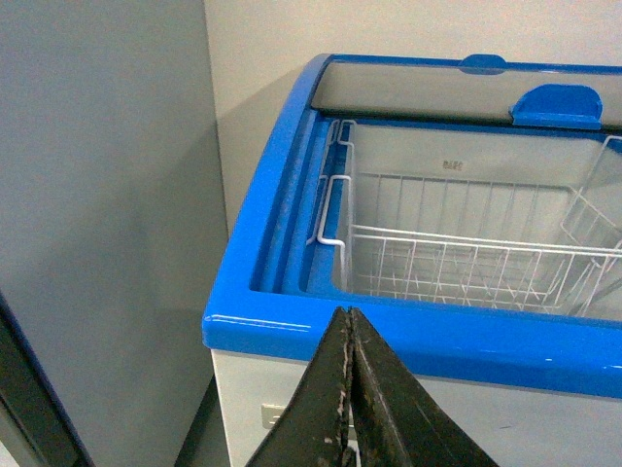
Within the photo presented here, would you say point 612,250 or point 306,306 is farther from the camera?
point 612,250

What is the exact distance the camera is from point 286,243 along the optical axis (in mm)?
265

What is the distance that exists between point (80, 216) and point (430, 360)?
16.46 inches

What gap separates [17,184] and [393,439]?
426 mm

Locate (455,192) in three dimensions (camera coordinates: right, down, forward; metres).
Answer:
(0.261, -0.085, 0.697)

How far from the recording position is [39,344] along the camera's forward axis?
39.9cm

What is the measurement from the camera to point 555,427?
21.4 cm

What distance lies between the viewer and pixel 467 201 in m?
0.704

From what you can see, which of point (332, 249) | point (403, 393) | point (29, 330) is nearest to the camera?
point (403, 393)

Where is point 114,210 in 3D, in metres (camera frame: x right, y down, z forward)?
(-0.253, -0.037, 0.497)

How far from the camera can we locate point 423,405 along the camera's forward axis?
6.7 centimetres

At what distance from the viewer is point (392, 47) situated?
2.206ft

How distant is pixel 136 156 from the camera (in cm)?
53.5

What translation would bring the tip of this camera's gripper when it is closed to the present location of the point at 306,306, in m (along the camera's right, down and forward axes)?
(-0.011, 0.015, 0.106)

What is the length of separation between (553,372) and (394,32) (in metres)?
0.632

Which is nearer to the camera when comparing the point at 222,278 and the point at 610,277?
the point at 222,278

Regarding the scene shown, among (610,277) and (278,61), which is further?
(278,61)

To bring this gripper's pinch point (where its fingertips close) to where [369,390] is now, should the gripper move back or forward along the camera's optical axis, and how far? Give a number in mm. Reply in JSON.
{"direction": "back", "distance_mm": 28}

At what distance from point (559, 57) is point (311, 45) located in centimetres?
42.1

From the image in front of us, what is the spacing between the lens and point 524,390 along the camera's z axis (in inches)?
7.89

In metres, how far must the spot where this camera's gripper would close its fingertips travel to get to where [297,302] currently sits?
0.111

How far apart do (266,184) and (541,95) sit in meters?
0.294

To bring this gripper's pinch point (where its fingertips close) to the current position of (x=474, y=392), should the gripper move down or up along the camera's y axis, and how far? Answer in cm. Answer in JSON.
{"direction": "down", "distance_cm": 6.1}

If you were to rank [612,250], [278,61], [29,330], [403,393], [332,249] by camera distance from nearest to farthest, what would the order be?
[403,393] → [332,249] → [29,330] → [612,250] → [278,61]

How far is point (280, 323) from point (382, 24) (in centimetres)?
62.9

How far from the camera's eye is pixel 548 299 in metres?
0.649

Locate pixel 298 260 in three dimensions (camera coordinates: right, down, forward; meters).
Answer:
(-0.008, 0.014, 0.262)
